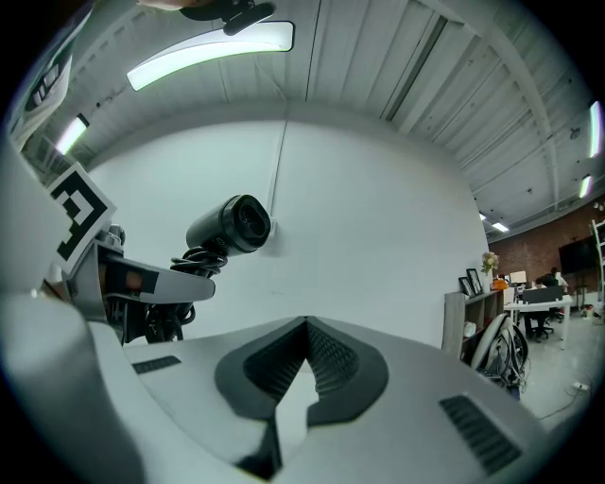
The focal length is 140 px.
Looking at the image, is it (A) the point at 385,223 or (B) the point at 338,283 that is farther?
(A) the point at 385,223

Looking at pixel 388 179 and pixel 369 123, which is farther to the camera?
pixel 369 123

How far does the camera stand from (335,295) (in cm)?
55.3

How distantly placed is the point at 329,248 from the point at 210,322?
58.5 centimetres

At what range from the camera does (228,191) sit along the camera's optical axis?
628mm

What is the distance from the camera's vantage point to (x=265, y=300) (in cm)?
52.2

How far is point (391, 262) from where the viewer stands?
2.017 ft

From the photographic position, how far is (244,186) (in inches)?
25.27

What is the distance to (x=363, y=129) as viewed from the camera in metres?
0.879

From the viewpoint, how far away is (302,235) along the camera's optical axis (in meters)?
0.605

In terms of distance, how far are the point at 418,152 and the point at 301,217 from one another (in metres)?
1.229

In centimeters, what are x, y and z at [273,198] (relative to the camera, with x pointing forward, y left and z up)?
(63.7, 14.2, 20.8)

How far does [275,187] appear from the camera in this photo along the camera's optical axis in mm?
655

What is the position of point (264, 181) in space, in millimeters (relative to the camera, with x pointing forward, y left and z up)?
(658, 198, 305)

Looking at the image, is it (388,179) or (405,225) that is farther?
(388,179)

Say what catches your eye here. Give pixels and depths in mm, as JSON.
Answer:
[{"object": "black hair dryer", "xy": [229, 224], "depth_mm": 134}]

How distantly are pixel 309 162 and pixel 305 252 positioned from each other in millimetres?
505

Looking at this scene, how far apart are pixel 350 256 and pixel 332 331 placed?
21.61 inches
